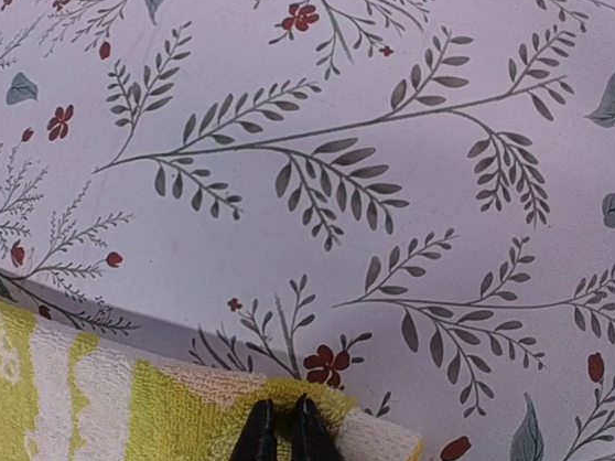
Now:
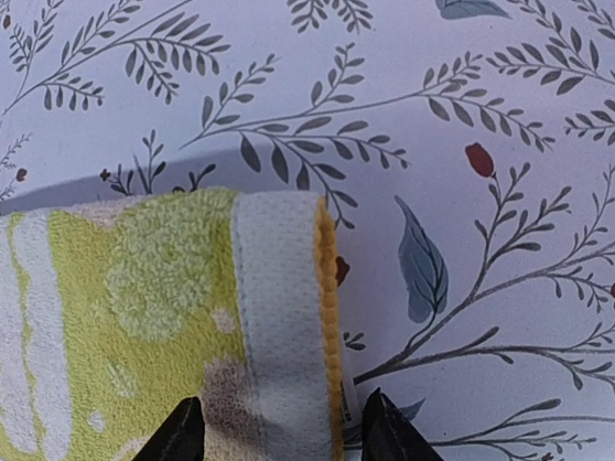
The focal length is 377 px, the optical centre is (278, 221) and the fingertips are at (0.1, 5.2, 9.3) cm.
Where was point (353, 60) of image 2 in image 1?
[524, 256]
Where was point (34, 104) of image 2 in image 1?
[140, 179]
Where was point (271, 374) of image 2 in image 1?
out of view
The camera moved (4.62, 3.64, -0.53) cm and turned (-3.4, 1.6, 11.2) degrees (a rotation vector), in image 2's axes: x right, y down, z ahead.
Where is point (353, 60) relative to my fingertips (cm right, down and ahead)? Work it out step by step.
Same point in image 1: (524, 256)
Lens distortion: too large to triangulate
Depth by eye ≈ 9.8 cm
Right of the camera ≈ 2.1 cm
Down from the camera ≈ -4.5 cm
From the fingertips = (right, down, depth) - fingertips = (2.1, -4.5, 9.8) - (0.1, 5.2, 9.3) = (2.0, -9.7, 0.5) cm
Between the fingers? no
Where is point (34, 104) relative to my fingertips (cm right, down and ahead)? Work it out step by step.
Same point in image 1: (140, 179)
Lens distortion: too large to triangulate
Depth by eye ≈ 12.8 cm
Right of the camera ≈ -10.1 cm
Down from the camera ≈ -4.8 cm
From the fingertips = (right, down, depth) - fingertips = (-10.1, -4.8, 12.8) - (0.1, 5.2, 9.3) = (-10.2, -10.0, 3.5) cm
Between the fingers? no
